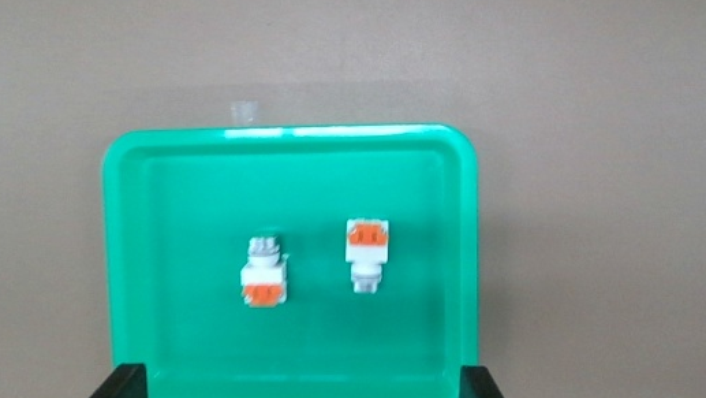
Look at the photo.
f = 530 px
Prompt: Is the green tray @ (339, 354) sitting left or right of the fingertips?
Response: Right.

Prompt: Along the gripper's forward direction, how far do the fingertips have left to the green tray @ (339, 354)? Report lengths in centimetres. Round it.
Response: 33 cm.

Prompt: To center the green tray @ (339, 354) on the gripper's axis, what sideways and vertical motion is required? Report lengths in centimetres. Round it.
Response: Right: 1 cm, then down: 14 cm.

